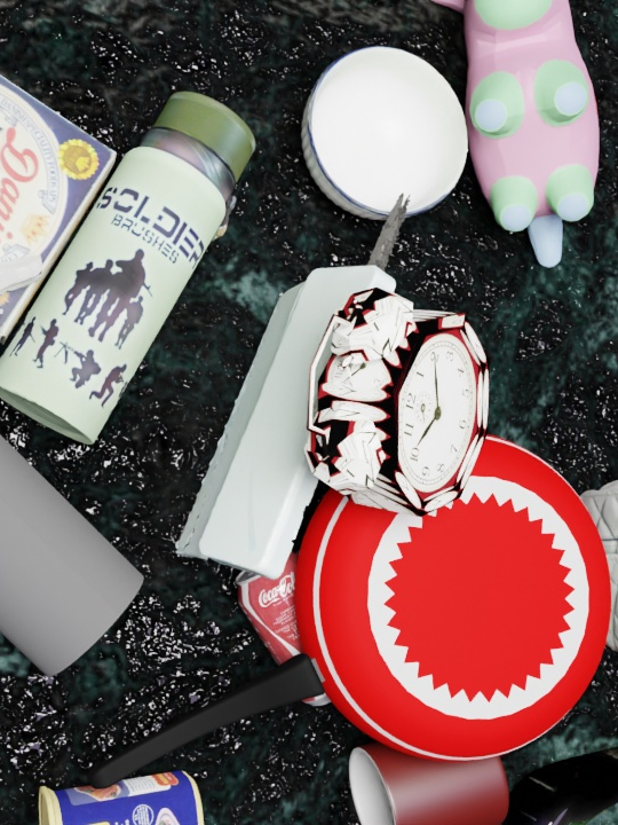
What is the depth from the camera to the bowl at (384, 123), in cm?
73.8
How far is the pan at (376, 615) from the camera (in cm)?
64.7
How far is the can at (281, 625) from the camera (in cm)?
69.6
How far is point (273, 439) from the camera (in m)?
0.639
